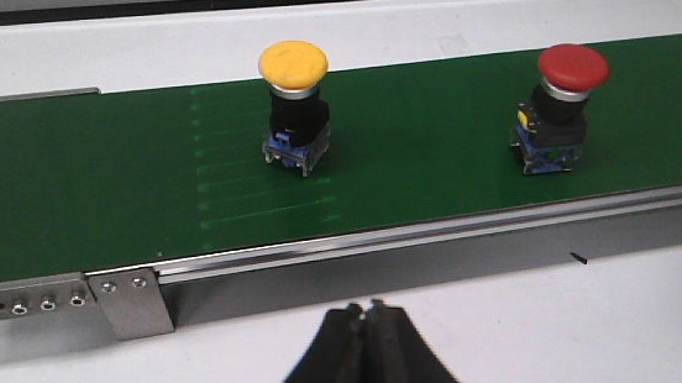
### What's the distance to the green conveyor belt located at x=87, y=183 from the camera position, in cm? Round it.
Its depth is about 36 cm.

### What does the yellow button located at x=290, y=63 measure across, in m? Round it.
Best guess: 0.04 m.

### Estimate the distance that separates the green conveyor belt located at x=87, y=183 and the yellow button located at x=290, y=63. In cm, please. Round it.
Straight line: 15 cm.

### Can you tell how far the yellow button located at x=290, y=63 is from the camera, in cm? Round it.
The depth is 33 cm.

